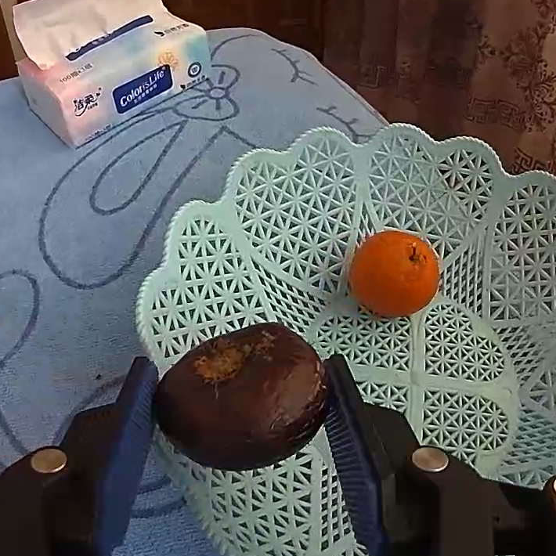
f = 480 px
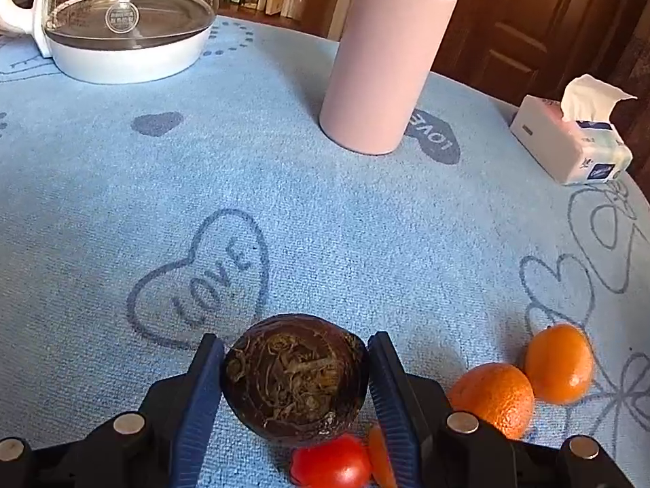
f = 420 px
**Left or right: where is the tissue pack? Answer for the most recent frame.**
right

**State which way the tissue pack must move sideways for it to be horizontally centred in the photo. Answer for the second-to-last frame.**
right

